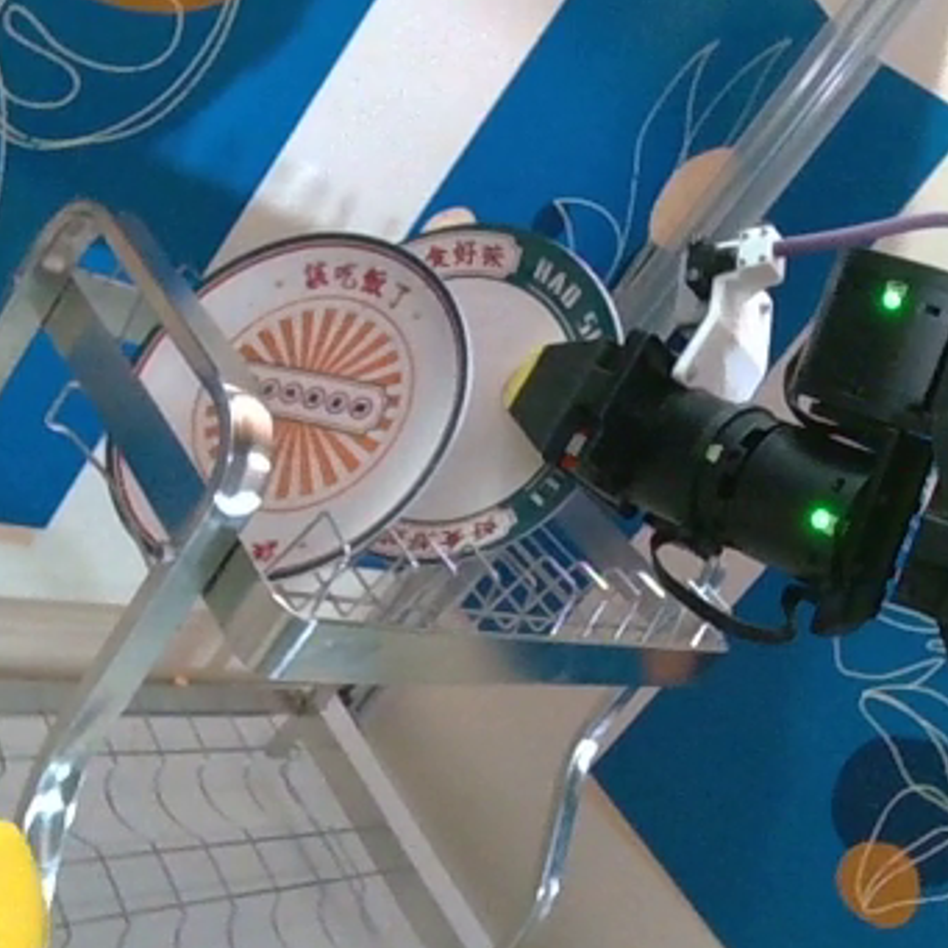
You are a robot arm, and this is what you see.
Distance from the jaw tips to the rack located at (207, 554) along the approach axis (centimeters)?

28.5

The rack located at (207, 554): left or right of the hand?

left

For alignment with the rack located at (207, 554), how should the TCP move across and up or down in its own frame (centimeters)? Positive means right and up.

[-13.9, -13.6]

